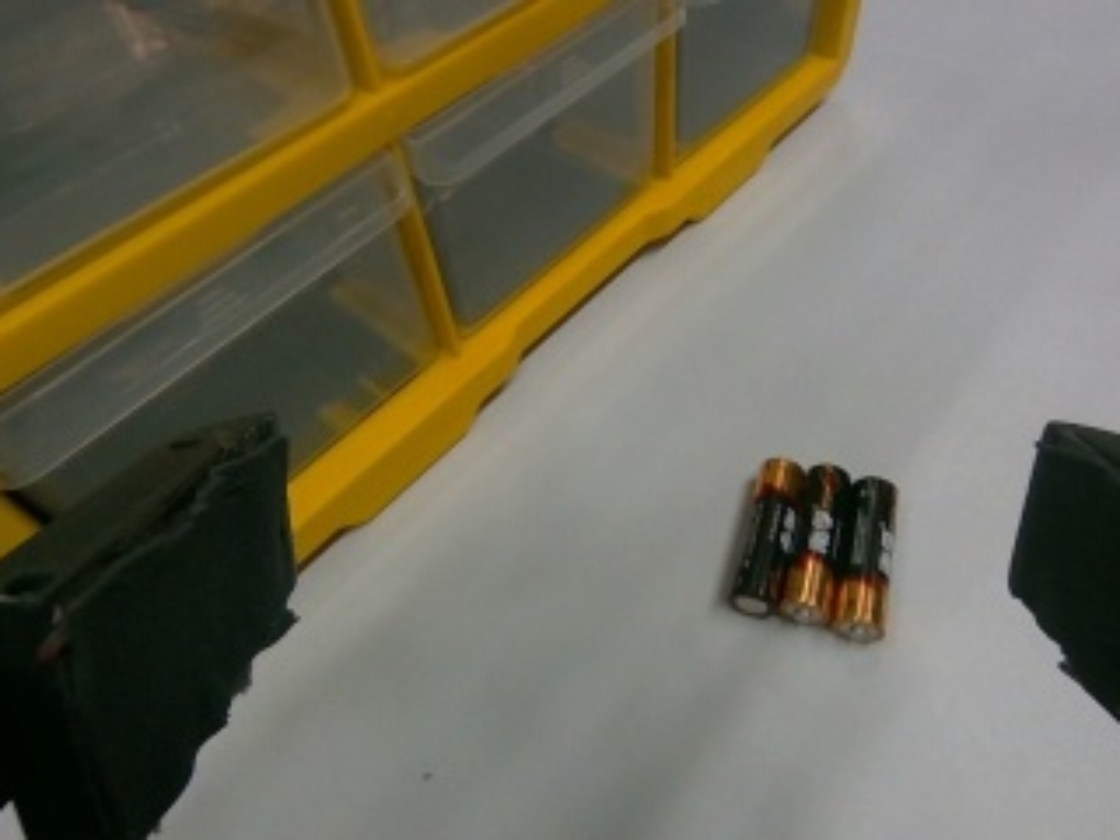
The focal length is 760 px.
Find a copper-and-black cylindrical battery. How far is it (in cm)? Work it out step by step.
Pixel: (775, 533)
Edges: (753, 615), (789, 458)
Span in the image = √((789 − 753)² + (615 − 458)²) = 161 px
Real span ≈ 4.9 cm
Distance from the camera = focal length × real span / span in the image = 760 × 4.9 / 161 = 23.1 cm
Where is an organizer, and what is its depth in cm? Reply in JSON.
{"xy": [187, 229], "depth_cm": 16.1}
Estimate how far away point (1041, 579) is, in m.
0.085
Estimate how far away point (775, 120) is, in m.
0.333
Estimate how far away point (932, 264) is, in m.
0.301
